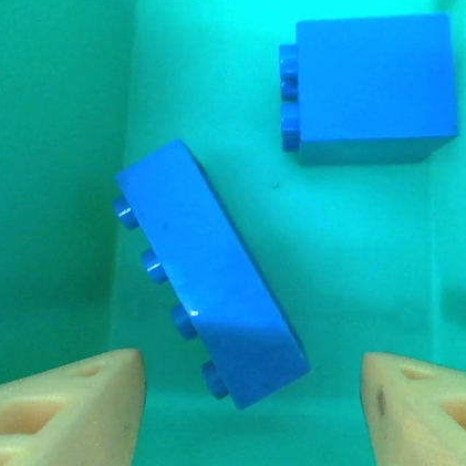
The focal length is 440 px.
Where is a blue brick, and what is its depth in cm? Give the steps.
Position in the image: (229, 308)
Edge pixels: (141, 161), (270, 393)
Size in pixels = √((270 − 141)² + (393 − 161)²) = 265 px
True size ≈ 6.4 cm
Depth = focal length × true size / size in pixels = 440 × 6.4 / 265 = 10.6 cm
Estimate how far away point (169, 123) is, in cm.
14.8
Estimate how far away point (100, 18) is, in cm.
12.8
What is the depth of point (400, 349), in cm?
13.8
